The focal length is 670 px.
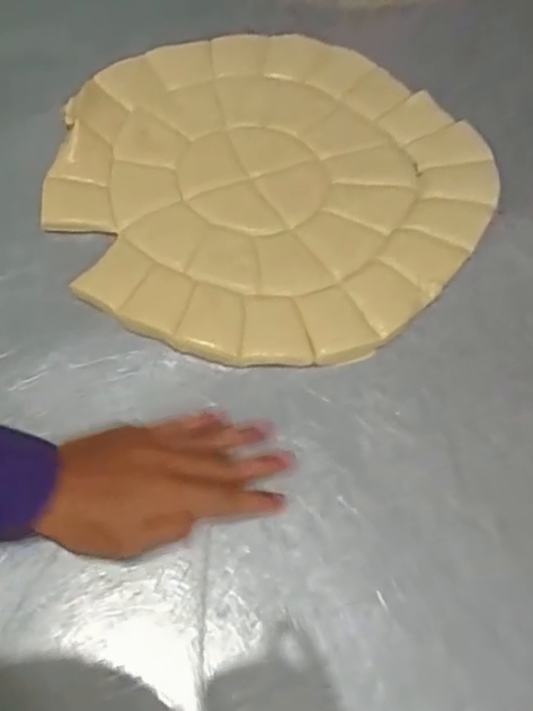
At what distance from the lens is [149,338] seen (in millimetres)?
457

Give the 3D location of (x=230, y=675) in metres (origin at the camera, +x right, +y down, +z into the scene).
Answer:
(-0.020, 0.177, 0.367)

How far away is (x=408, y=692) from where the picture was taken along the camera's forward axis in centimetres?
37.2

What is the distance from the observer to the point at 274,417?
43.9 cm

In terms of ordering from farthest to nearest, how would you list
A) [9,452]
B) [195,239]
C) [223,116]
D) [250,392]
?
[223,116]
[195,239]
[250,392]
[9,452]

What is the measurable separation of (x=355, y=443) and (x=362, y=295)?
104 mm

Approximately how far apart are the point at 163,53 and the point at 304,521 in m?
0.403

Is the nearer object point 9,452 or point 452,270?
point 9,452

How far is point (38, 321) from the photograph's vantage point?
461mm

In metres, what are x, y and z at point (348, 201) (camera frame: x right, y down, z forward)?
(0.058, -0.113, 0.514)

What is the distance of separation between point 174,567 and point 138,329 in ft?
0.530

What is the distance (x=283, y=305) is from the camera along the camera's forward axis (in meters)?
0.468

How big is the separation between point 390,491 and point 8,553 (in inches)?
9.28

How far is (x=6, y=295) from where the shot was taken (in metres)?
0.467

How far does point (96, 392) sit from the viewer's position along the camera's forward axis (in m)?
0.440

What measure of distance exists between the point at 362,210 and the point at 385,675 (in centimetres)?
31.1

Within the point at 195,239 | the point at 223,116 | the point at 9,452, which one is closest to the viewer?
the point at 9,452

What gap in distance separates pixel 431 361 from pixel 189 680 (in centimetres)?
25.4

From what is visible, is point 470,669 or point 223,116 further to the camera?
point 223,116

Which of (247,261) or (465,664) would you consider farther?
(247,261)

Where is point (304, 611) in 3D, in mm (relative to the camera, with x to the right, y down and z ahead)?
(21, 147, 387)

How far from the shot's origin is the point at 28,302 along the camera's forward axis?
18.36 inches

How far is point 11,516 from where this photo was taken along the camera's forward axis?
359 mm
